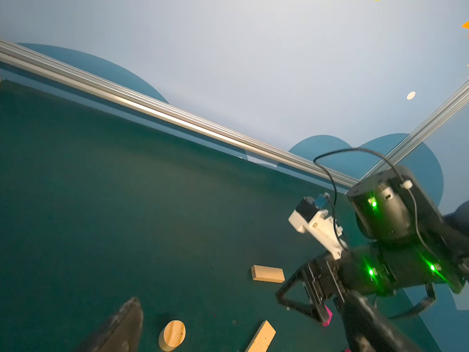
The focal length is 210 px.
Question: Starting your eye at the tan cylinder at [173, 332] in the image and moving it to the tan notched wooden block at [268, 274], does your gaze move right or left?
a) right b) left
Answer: a

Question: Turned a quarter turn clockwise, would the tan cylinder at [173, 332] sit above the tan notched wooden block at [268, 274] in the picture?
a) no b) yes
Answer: b

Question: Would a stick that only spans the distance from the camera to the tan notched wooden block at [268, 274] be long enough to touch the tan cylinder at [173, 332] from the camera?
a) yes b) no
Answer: a

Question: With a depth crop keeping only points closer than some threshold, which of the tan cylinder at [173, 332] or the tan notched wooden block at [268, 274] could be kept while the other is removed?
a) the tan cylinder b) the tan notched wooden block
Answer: a

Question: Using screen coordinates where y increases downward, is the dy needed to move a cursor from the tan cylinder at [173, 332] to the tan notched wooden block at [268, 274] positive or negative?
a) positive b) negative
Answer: b

